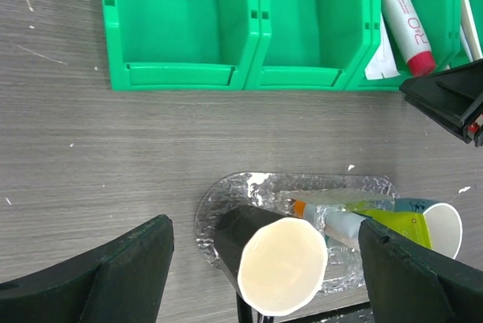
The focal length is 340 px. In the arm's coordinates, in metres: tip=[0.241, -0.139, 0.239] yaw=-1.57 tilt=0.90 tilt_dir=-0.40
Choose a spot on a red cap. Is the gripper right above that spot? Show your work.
Red cap: at (420, 63)
Where the gripper would land: (170, 187)
Gap right in the image ≈ 0.269 m
Gap up in the image ≈ 0.139 m
Image right, in the arm's axes = (cos(yaw), sin(yaw)) = (cos(-1.57), sin(-1.57)) = (0.001, -1.000)
Image up, in the arm's axes = (-sin(yaw), cos(yaw)) = (1.000, 0.001)
Move = gap right × image right + gap up × image up = 0.269 × (0.001, -1.000) + 0.139 × (1.000, 0.001) = (0.139, -0.269) m
Target = tip + move = (0.241, -0.139) + (0.139, -0.269) = (0.380, -0.408) m
Length of the move = √(0.139² + (-0.269)²) = 0.303 m
Lined up (within 0.02 m)? 0.303 ≥ 0.02, so no
